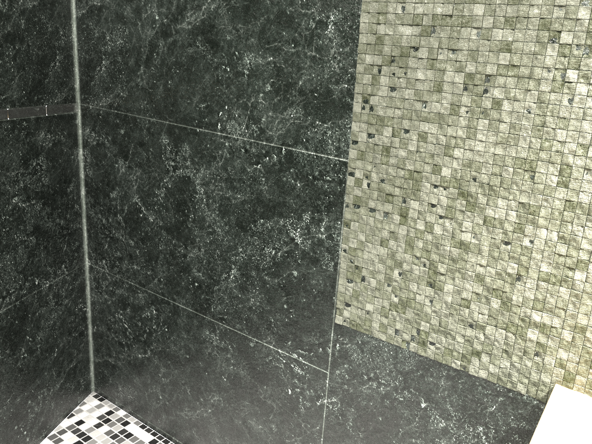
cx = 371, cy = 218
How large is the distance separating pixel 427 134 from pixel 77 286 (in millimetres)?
1393

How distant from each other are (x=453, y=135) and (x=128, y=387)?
4.93 ft

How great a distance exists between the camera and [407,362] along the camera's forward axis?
1160 millimetres

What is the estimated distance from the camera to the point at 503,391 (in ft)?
3.45

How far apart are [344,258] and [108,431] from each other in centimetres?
118

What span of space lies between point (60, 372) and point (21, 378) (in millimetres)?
193

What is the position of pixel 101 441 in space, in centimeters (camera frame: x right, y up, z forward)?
(-90, -75, 169)

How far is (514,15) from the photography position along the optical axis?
0.90 metres

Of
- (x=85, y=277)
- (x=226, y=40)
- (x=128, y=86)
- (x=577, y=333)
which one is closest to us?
(x=577, y=333)

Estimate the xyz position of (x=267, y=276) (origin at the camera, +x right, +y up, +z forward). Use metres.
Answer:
(-0.28, -0.15, 1.34)

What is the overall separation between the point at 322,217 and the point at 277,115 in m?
0.27

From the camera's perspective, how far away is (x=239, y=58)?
49.2 inches

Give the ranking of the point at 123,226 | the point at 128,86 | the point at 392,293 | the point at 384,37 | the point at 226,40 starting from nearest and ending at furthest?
the point at 384,37 → the point at 392,293 → the point at 226,40 → the point at 128,86 → the point at 123,226

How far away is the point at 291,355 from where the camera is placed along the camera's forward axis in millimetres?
1349

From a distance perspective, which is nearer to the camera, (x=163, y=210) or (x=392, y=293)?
(x=392, y=293)

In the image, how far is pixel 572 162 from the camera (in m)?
0.90

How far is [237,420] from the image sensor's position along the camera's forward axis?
151cm

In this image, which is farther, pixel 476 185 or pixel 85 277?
pixel 85 277

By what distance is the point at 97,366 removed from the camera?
6.13ft

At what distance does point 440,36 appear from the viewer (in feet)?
3.21

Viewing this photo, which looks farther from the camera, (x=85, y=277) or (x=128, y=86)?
(x=85, y=277)

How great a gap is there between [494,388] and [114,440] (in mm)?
1344

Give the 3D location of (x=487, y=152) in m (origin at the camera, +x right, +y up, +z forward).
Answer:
(0.22, 0.13, 0.97)
